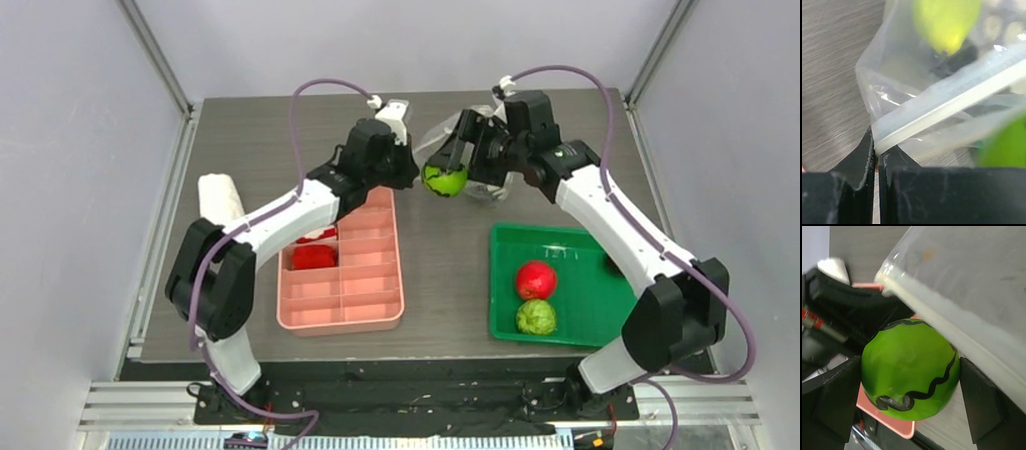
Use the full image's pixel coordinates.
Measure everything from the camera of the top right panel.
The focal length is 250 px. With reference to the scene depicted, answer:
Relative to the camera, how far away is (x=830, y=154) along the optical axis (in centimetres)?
27.8

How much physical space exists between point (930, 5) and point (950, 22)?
24mm

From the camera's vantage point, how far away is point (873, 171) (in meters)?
0.083

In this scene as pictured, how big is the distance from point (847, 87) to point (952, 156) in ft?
0.558

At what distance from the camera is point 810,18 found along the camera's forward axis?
0.285m

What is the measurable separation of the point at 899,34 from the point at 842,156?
0.154 m

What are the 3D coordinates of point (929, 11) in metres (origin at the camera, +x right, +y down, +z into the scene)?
(0.014, -0.088, 0.214)

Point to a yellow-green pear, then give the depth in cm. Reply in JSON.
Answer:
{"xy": [946, 10], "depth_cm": 21.1}

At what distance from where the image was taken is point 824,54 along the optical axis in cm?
28.8

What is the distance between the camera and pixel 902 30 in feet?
0.740

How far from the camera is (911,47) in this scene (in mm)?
223

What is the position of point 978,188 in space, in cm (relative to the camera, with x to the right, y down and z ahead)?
(0.9, 1.0, 3.5)

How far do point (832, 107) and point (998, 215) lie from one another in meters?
0.275

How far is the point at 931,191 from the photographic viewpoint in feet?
0.110

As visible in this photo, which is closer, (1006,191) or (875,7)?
(1006,191)

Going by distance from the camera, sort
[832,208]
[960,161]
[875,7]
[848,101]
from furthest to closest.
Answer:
[960,161] > [875,7] > [848,101] > [832,208]

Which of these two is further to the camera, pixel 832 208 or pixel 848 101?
pixel 848 101

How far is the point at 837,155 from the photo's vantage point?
28.1cm
